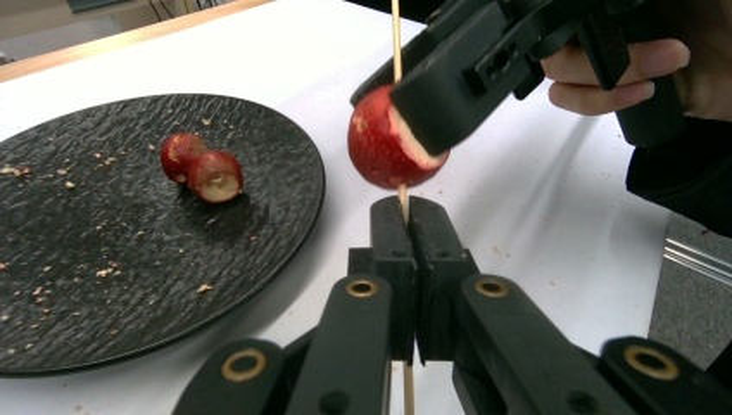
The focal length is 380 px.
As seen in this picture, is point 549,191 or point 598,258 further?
point 549,191

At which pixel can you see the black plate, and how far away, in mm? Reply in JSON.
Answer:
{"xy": [104, 286], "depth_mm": 176}

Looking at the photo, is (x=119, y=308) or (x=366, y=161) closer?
(x=366, y=161)

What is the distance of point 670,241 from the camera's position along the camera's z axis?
1061 mm

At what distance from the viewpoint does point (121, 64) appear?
1.179 feet

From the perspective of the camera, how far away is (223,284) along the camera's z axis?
0.566 feet

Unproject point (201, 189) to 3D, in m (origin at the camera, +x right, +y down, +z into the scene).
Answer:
(-0.091, -0.010, 0.206)

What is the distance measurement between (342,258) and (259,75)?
0.233 metres

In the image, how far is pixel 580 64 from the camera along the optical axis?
0.522 ft

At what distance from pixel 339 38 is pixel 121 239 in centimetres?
32.5

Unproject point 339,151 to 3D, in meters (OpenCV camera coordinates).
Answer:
(-0.020, -0.042, 0.280)

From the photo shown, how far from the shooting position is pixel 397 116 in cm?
9.6

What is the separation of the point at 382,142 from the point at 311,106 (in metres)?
0.243

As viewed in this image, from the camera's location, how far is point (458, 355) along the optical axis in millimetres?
72

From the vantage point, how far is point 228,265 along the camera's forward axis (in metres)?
0.183

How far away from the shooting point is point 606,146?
29.6cm

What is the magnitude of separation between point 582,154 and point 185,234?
28.3cm

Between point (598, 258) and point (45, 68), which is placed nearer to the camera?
point (598, 258)
